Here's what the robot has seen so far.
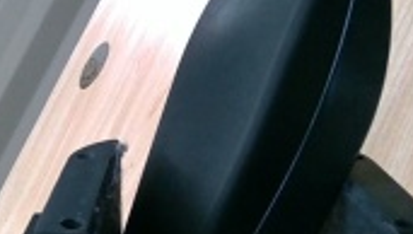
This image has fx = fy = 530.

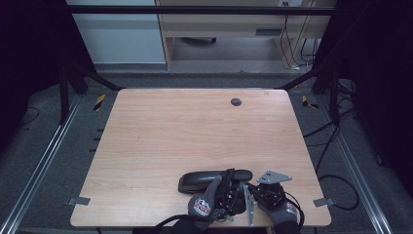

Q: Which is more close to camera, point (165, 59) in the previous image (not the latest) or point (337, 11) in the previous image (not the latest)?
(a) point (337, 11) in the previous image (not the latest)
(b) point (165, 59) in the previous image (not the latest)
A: a
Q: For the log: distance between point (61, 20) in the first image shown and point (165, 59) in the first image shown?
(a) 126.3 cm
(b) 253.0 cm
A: a
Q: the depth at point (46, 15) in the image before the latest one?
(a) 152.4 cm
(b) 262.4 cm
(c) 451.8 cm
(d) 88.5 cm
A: a
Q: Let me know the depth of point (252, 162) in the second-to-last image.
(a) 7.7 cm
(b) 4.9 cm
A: a
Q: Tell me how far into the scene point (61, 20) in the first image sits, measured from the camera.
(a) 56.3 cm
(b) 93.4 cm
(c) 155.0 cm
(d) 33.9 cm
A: c
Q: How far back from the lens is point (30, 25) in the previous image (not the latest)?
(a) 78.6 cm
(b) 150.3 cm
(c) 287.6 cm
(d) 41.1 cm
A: b
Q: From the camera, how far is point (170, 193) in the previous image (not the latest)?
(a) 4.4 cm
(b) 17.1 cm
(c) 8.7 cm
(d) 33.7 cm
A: c
